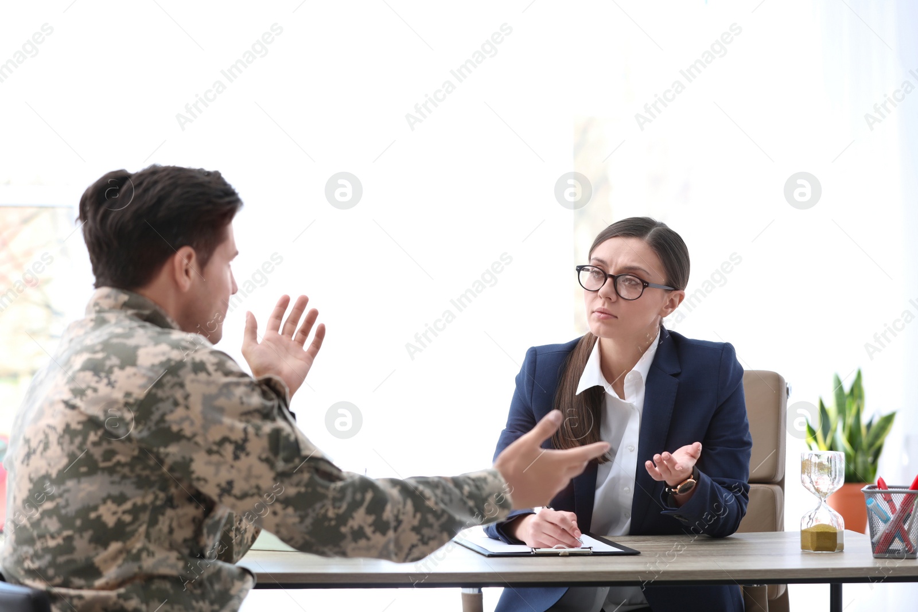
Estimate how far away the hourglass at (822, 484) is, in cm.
528.7
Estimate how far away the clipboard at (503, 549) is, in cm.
525.1
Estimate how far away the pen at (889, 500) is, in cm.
525.4
